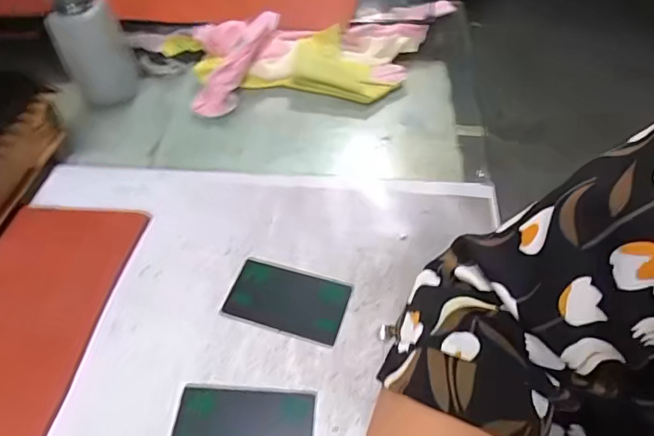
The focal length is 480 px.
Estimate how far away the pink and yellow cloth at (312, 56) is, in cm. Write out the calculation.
Edge pixels: (127, 36), (457, 8)
Physical span ≈ 36.8 cm
Span in the image = √((457 - 127)² + (36 - 8)²) = 331 px
Depth = focal length × physical span / span in the image = 480 × 36.8 / 331 = 53.4 cm
